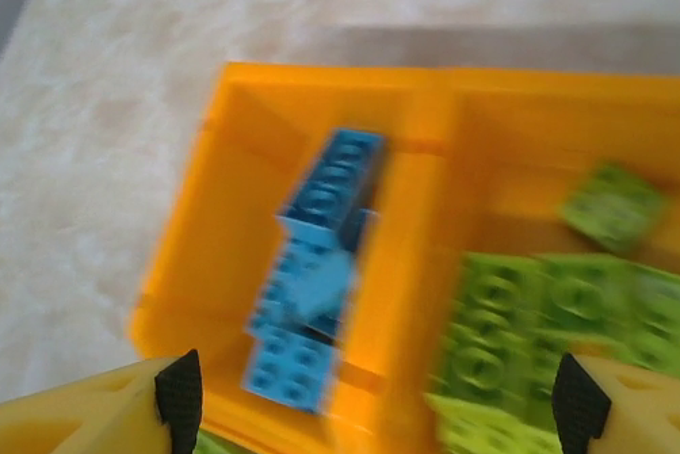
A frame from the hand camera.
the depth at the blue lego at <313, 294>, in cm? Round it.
24 cm
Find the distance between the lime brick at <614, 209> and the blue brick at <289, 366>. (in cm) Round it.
16 cm
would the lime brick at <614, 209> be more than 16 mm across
yep
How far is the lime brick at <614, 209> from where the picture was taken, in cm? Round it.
22 cm
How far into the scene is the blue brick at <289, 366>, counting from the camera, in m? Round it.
0.24 m
